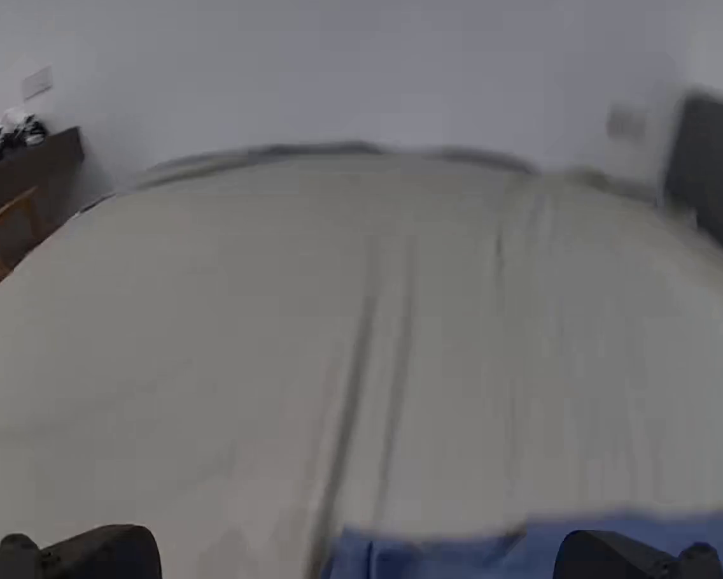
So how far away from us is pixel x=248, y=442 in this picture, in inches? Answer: About 10.2 inches
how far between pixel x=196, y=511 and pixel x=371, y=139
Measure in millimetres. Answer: About 1144 millimetres
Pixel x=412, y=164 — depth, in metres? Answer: About 1.005 metres
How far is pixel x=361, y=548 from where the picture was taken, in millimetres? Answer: About 188 millimetres
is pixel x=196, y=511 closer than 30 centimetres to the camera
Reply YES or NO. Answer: YES
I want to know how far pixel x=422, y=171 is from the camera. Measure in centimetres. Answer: About 94.4 centimetres
